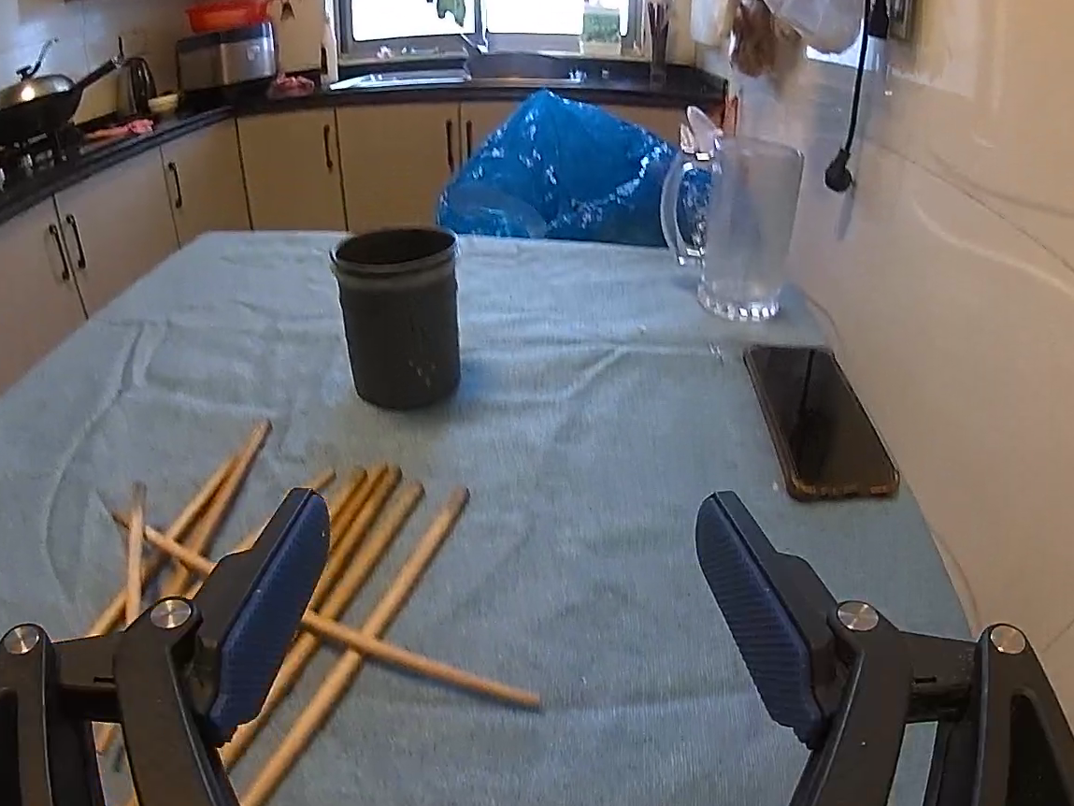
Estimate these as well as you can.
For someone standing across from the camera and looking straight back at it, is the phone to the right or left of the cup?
left
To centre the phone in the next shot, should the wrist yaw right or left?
right
